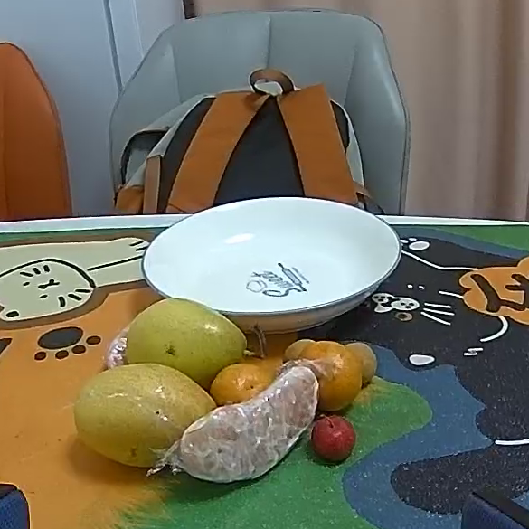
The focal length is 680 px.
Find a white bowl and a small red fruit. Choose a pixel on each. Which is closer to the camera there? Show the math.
White bowl: pixel (279, 265), depth ≈ 58.9 cm
Small red fruit: pixel (335, 436), depth ≈ 38.4 cm
Comparison: 38.4 < 58.9
Closer to the camera: small red fruit
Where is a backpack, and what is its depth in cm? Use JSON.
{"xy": [230, 146], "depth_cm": 93.3}
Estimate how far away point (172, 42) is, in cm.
104.2
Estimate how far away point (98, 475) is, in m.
0.399
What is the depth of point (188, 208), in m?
0.905
